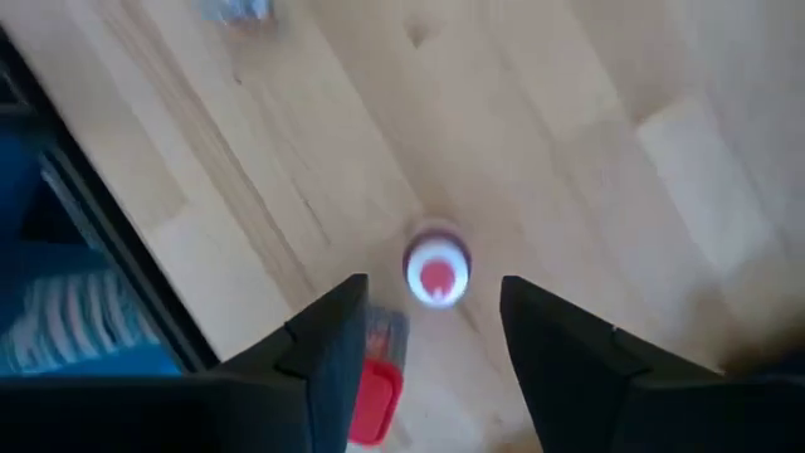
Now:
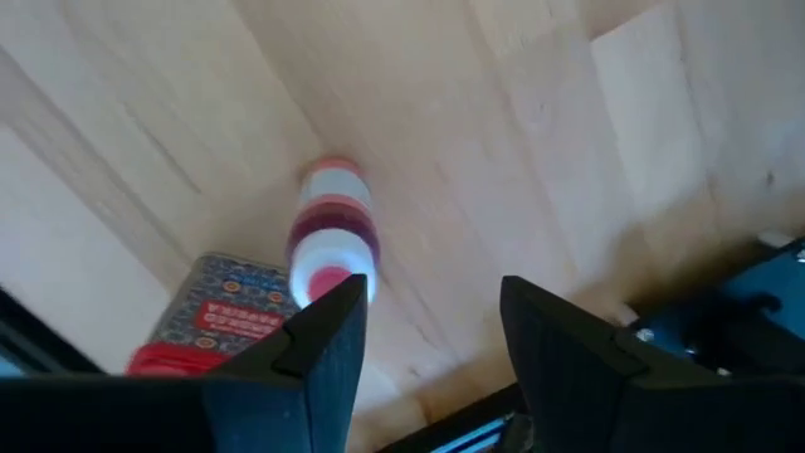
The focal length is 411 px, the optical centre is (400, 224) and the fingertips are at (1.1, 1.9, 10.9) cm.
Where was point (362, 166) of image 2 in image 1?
[457, 224]
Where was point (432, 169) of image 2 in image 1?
[512, 228]
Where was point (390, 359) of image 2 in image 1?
[478, 406]
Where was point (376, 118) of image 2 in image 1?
[467, 188]
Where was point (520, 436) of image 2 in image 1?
out of view
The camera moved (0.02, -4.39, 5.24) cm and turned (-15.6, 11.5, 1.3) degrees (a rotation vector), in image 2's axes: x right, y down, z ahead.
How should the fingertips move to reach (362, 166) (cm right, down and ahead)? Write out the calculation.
Match in image 1: (457, 224)
Lens distortion: small
Without the rotation = (457, 224) rotated by (15.6, -11.5, -1.3) degrees = (373, 109)
Shift in y = 109 - 166 = -57 px
Pixels from centre = 109 - 224 = -115 px
Depth = (focal length * move down - pixels from centre * move ahead) / shift = (411 * (-4.39) - (-115) * 5.24) / (-57) = (-1804.29 - (-602.6)) / (-57) = -1201.69 / (-57) = 21.1 cm
Right of the camera = (x - centre x) * depth / focal length = (362 - 400) * 21.1 / 411 = -2.0 cm
Down from the camera = (y - centre y) * depth / focal length = (166 - 224) * 21.1 / 411 = -3.0 cm
Offset = (right, down, depth) - fingertips = (-2.0, -3.0, 21.1) - (1.1, 1.9, 10.9) = (-3.1, -4.9, 10.2) cm
If I closed now, would that point be between the fingertips? no
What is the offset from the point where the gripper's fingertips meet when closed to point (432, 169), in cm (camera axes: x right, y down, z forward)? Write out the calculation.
Match in image 1: (512, 228)
Lens distortion: small
Without the rotation = (512, 228) rotated by (15.6, -11.5, -1.3) degrees = (428, 113)
Shift in y = 113 - 169 = -56 px
Pixels from centre = 113 - 224 = -111 px
Depth = (focal length * move down - pixels from centre * move ahead) / shift = (411 * (-4.39) - (-111) * 5.24) / (-56) = (-1804.29 - (-581.64)) / (-56) = -1222.65 / (-56) = 21.8 cm
Right of the camera = (x - centre x) * depth / focal length = (432 - 400) * 21.8 / 411 = 1.7 cm
Down from the camera = (y - centre y) * depth / focal length = (169 - 224) * 21.8 / 411 = -2.9 cm
Offset = (right, down, depth) - fingertips = (1.7, -2.9, 21.8) - (1.1, 1.9, 10.9) = (0.6, -4.8, 10.9) cm
If I closed now, would that point be between the fingertips? no
